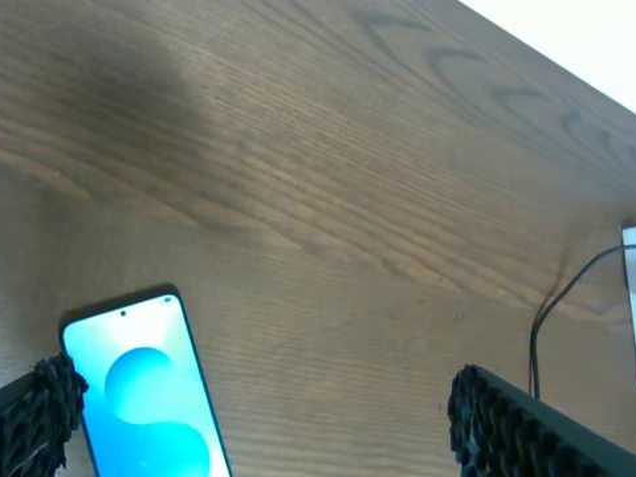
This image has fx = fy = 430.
The left/right gap between the gripper fingers and the phone measures 6.8 centimetres to the left.
Moving straight along its axis, the tool tip reaches the level of the phone after 10.9 centimetres.
In the tool frame, the up-or-down offset from the tool line to the phone is 14.5 centimetres down.
